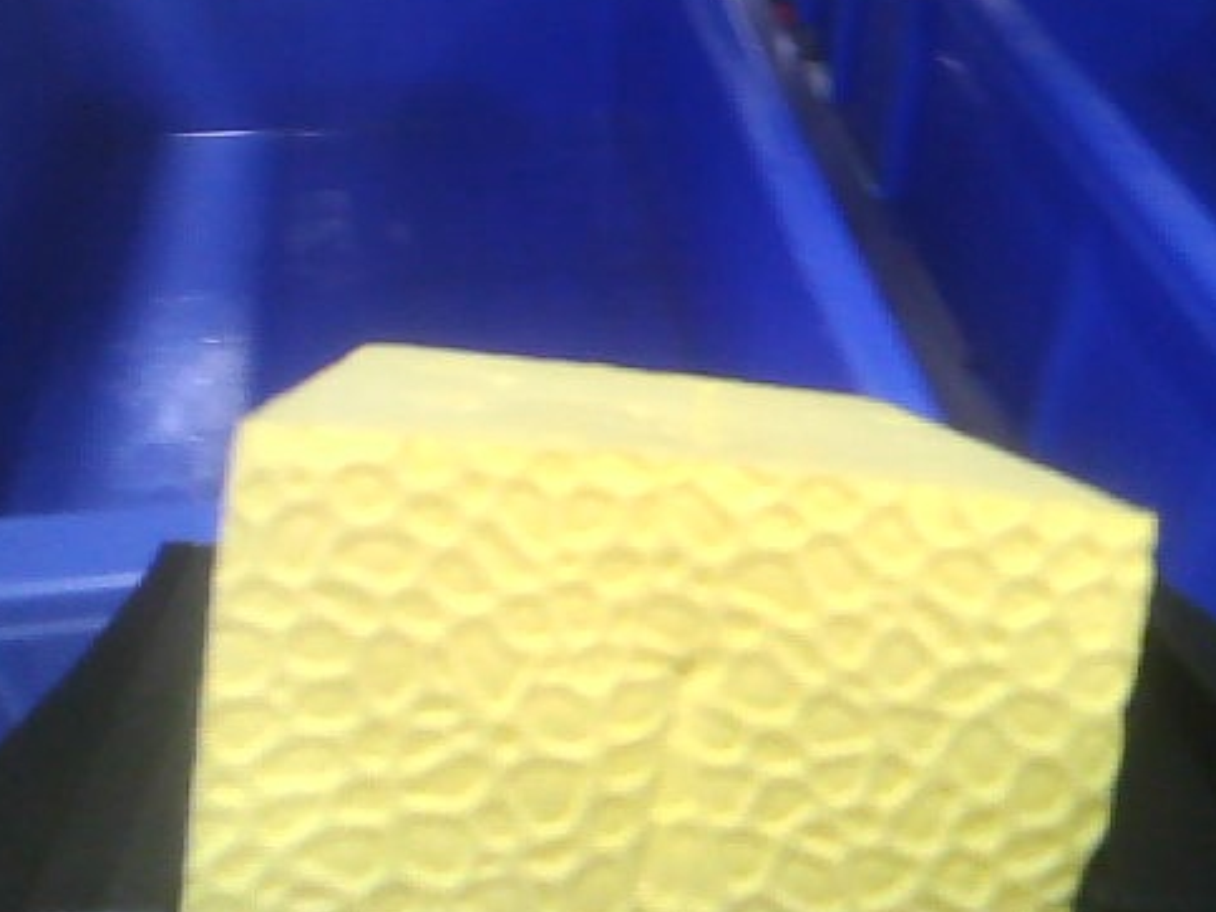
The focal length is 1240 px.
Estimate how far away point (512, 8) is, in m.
0.711
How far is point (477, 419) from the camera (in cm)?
8.4
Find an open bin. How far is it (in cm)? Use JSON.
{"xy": [454, 1], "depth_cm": 70.5}
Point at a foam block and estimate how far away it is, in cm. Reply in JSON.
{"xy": [665, 666], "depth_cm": 7.9}
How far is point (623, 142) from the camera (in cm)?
71.8
